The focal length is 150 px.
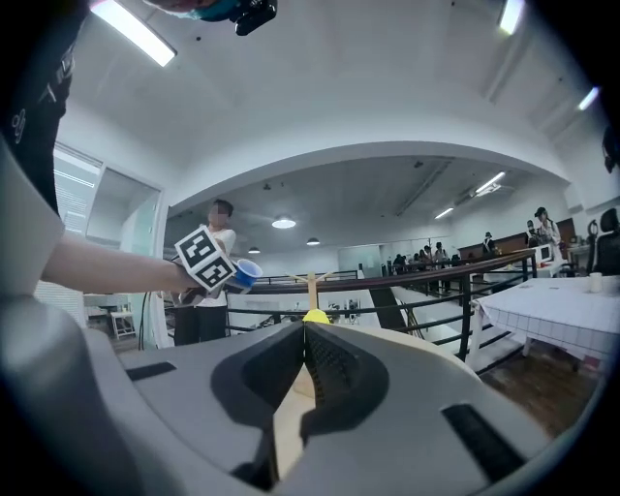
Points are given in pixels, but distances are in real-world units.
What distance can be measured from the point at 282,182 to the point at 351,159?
2521mm

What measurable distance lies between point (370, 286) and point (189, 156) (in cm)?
308.8

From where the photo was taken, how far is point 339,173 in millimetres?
3320

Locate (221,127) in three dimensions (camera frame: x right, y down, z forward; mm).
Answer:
(-1289, -1841, 1625)

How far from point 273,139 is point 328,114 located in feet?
2.194

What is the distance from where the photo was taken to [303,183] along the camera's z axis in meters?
3.578

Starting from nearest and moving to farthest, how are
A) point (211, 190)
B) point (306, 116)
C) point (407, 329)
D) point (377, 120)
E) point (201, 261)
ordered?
point (201, 261) → point (407, 329) → point (377, 120) → point (306, 116) → point (211, 190)

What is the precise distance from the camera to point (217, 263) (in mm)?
258

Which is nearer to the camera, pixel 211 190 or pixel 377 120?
pixel 377 120

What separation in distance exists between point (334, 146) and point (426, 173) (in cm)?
389.6

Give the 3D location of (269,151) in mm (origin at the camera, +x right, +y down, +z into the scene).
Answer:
(-391, -1025, 1335)

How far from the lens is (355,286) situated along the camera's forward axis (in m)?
1.032

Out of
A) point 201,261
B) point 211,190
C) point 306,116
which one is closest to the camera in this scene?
point 201,261

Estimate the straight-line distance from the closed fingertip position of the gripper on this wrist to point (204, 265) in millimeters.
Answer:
229

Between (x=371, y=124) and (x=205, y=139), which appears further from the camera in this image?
(x=205, y=139)

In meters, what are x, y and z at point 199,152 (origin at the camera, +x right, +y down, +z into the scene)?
(-1.670, -1.503, 1.705)

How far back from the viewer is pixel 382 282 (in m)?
0.979

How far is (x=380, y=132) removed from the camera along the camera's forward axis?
3.560 feet

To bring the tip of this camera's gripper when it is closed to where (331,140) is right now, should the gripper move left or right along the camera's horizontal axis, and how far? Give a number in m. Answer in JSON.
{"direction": "right", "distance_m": 0.237}

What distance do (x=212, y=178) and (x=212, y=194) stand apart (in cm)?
20.8

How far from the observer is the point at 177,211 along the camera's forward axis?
1.833 metres

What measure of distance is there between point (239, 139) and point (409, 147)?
193.0 cm

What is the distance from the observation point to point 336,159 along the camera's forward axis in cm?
130.5

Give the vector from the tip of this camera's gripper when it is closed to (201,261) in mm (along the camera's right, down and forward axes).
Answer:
(-191, -32, 132)

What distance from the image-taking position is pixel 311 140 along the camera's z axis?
1.238 metres

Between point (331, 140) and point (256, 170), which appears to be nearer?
point (331, 140)

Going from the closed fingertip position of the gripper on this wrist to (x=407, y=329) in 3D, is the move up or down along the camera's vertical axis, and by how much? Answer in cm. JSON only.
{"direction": "down", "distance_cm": 57.8}
